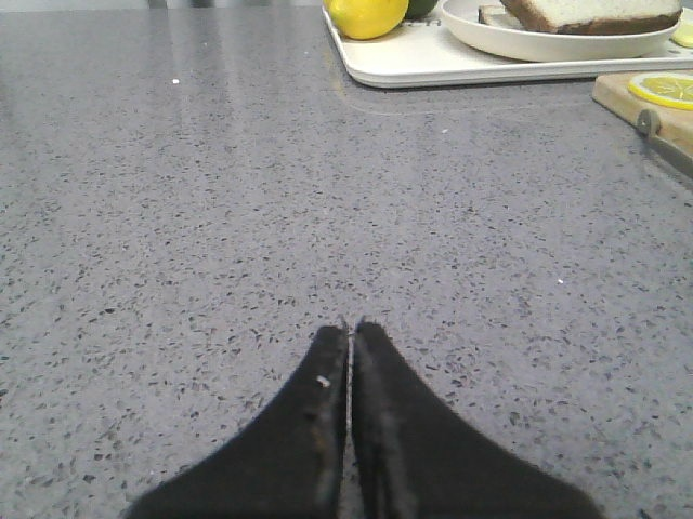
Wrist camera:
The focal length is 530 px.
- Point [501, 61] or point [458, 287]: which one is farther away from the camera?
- Point [501, 61]
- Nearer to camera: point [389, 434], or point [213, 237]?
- Point [389, 434]
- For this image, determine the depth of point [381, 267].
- Approx. 21.5 cm
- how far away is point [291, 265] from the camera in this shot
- Approx. 21.7 cm
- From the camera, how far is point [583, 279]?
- Approx. 20.8 cm
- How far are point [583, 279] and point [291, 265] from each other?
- Approx. 11.5 cm
